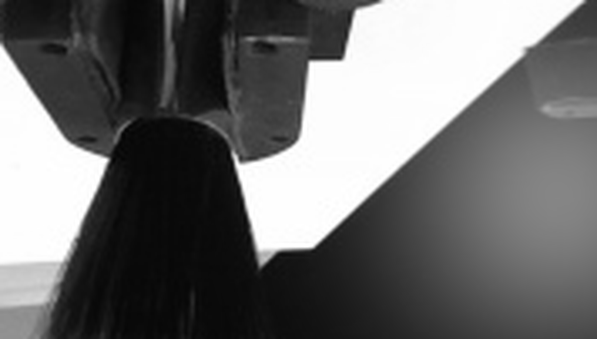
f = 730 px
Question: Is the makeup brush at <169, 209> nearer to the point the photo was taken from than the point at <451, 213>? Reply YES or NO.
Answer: YES

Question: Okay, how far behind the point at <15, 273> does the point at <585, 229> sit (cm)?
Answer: 75.2

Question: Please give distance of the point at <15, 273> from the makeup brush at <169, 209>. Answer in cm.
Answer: 48.6

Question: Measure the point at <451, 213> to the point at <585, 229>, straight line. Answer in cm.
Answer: 26.0

